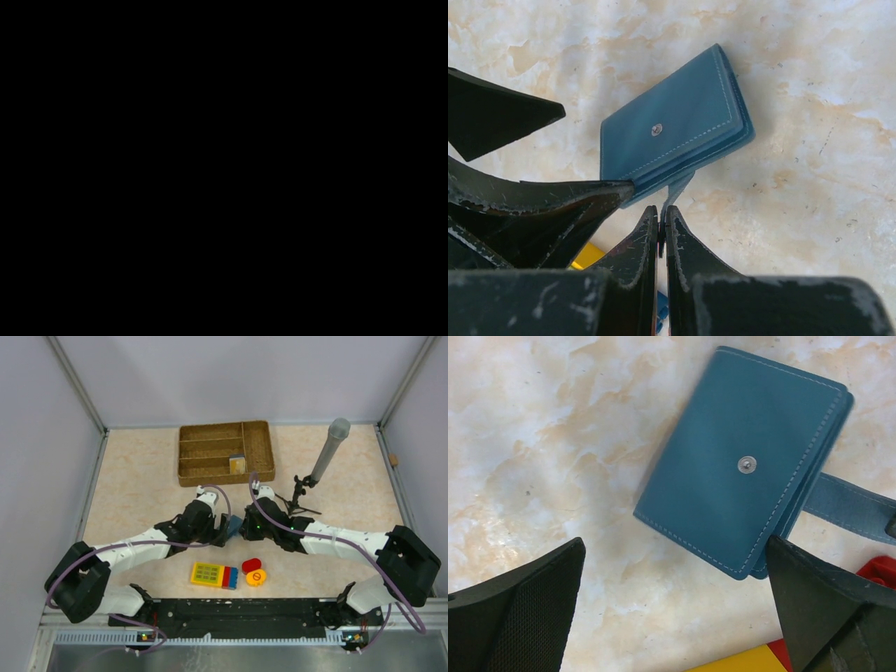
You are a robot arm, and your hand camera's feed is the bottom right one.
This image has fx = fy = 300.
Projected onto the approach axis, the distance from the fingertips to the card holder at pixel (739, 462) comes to 3.1 cm.
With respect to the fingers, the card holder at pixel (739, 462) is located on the right.
